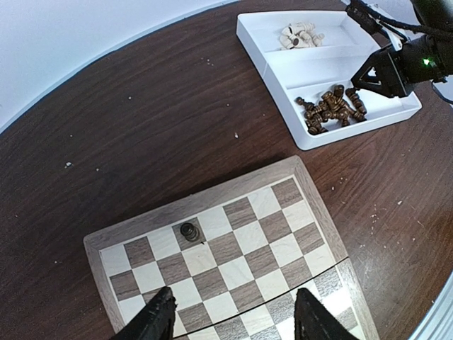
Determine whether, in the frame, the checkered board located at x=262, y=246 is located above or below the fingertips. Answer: Above.
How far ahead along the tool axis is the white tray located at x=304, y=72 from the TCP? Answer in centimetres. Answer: 34.7 cm.
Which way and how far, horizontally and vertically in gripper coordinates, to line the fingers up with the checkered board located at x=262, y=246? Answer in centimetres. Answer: Right 3.0 cm and down 8.7 cm.
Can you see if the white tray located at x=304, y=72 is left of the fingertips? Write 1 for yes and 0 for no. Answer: 0
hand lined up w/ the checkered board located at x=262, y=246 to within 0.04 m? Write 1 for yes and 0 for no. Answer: 0
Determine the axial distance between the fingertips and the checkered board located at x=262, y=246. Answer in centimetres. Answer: 13.8 cm.
